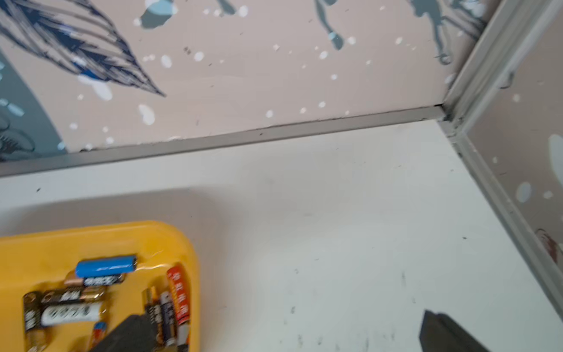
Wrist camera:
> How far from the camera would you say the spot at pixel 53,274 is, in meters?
From the lens, the spot at pixel 53,274 is about 0.290 m away.
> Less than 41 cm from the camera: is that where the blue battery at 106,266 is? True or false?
true
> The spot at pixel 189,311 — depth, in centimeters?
The distance between the lens and the spot at pixel 189,311 is 27.4 cm.
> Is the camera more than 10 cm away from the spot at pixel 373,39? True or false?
true
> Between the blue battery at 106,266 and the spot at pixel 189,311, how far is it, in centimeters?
A straight line from the spot at pixel 189,311 to the blue battery at 106,266 would be 9.3 cm long.
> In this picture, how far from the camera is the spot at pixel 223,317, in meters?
The spot at pixel 223,317 is at a depth of 0.275 m.
